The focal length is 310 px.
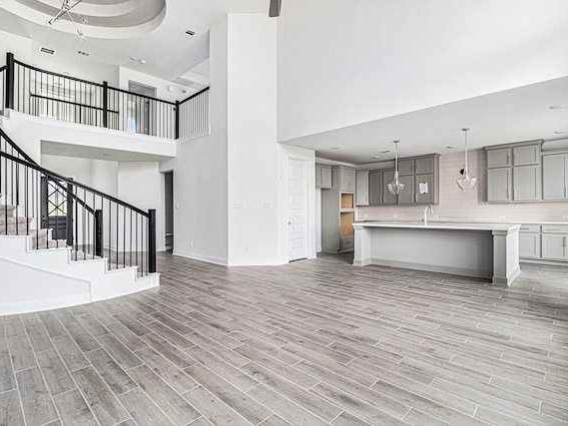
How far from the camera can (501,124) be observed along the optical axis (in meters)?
5.25

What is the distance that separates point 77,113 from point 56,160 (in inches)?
65.8

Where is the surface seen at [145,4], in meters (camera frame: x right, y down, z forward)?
(-3.00, -4.52, 6.71)

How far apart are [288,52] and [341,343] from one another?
5.60 meters

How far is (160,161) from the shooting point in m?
8.78

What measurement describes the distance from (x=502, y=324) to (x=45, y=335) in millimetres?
4446

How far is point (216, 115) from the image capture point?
6724mm

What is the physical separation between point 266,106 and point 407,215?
5259 mm

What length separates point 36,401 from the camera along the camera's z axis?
191 centimetres

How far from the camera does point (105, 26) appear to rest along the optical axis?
7380 millimetres

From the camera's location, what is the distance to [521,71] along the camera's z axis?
3505 mm

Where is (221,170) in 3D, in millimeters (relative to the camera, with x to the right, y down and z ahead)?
(-1334, -912, 6561)

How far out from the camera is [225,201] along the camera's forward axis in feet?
21.2

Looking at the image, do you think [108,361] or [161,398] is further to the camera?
[108,361]

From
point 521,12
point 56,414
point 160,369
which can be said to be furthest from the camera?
point 521,12

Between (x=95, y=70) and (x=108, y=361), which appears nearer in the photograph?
(x=108, y=361)

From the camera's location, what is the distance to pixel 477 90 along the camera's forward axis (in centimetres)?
383

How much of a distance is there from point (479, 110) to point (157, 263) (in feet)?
21.6

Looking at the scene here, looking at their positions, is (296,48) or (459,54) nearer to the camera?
(459,54)

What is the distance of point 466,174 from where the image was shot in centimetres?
535

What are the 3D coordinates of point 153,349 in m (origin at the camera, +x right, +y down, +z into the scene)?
(-1.09, 1.15, 2.59)

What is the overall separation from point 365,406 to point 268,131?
18.2 ft

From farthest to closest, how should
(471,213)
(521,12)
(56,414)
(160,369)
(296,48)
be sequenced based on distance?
(471,213), (296,48), (521,12), (160,369), (56,414)
